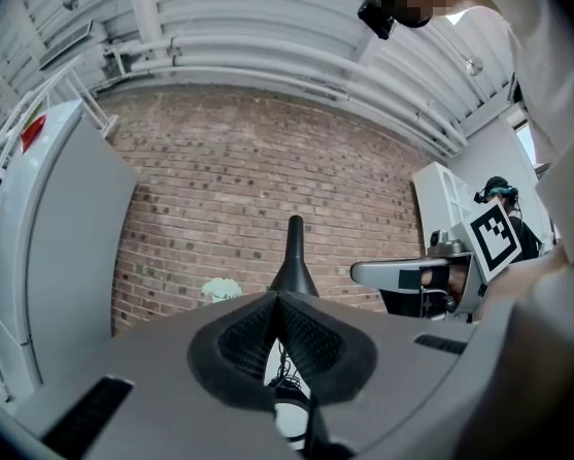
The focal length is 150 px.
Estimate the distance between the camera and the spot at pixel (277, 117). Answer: 101.3cm
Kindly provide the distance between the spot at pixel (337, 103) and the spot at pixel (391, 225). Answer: 121.3cm
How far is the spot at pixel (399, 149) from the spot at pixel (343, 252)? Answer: 134.5cm
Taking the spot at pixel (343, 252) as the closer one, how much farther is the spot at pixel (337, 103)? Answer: 25.5cm
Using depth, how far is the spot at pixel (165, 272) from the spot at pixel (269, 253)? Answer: 56.9cm
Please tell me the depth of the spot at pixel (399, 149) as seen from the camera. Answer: 132.9cm
